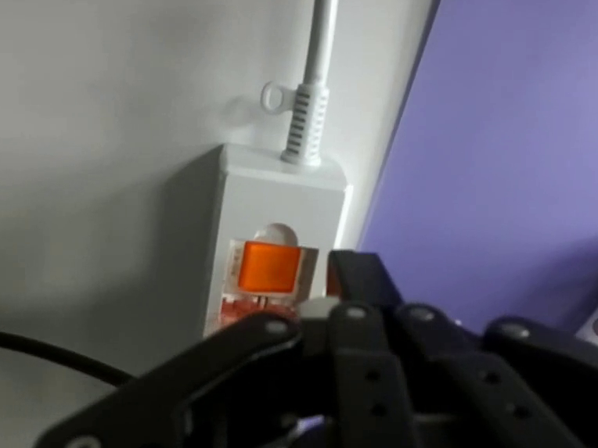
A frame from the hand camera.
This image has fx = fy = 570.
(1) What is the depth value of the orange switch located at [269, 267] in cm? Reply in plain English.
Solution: The camera is separated from the orange switch located at [269, 267] by 21.9 cm.
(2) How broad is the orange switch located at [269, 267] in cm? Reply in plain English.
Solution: The true width of the orange switch located at [269, 267] is 2.2 cm.
